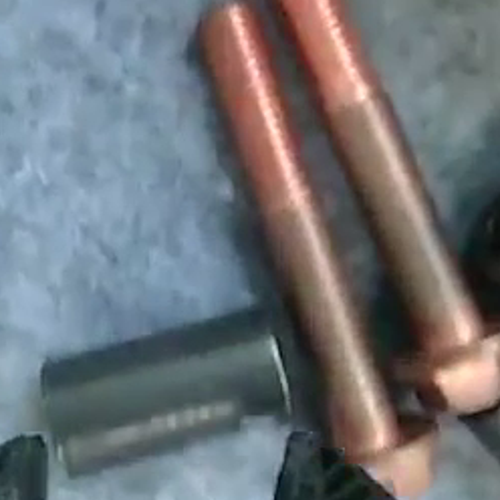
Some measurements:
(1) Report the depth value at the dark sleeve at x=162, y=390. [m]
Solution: Maybe 0.136 metres.
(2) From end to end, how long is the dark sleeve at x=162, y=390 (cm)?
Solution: About 3.9 centimetres.
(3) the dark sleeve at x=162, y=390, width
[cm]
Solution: Approximately 1.8 centimetres.
